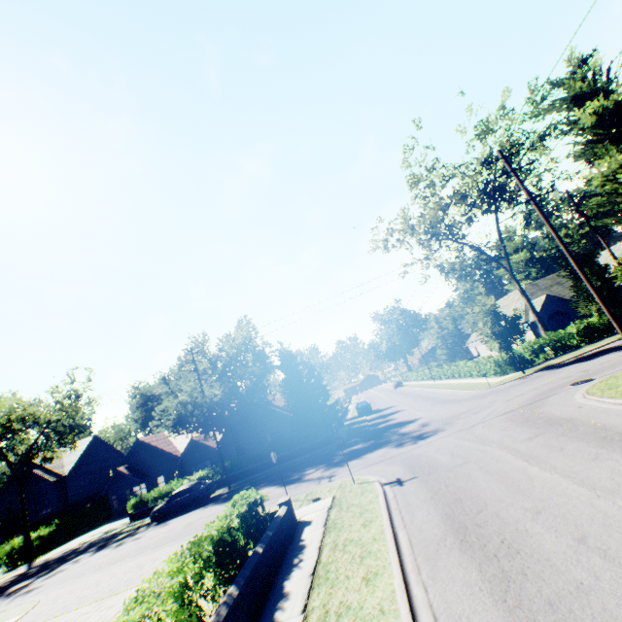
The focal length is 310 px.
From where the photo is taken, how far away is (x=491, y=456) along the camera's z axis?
1069 cm

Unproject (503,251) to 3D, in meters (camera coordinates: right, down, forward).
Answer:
(18.81, -5.83, 30.33)

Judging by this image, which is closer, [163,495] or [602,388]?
[602,388]

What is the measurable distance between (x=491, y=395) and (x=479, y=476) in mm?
13316

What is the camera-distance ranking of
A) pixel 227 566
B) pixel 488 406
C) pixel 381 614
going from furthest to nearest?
pixel 488 406
pixel 227 566
pixel 381 614

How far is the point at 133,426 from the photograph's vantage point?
7362 cm

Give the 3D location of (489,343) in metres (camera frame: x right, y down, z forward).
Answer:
(14.42, 2.63, 25.14)

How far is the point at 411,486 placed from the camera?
10883 mm

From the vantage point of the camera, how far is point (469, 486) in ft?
29.9

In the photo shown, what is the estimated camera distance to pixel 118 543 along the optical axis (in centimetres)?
2131

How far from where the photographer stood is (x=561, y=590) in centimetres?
466

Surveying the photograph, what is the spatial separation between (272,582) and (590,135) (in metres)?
18.3

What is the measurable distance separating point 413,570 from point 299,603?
254 centimetres

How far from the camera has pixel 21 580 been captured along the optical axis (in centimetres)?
2181

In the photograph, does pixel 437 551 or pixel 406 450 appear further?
pixel 406 450

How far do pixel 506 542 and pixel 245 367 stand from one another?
25110mm

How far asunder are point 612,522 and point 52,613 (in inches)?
754

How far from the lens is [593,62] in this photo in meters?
11.8

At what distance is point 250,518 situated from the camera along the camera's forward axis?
31.6ft

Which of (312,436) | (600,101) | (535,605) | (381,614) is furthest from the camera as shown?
(312,436)

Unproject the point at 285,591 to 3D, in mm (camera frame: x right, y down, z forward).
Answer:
(-609, 6628, 7352)

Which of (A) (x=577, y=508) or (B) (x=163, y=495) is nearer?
(A) (x=577, y=508)

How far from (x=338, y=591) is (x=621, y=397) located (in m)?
11.6
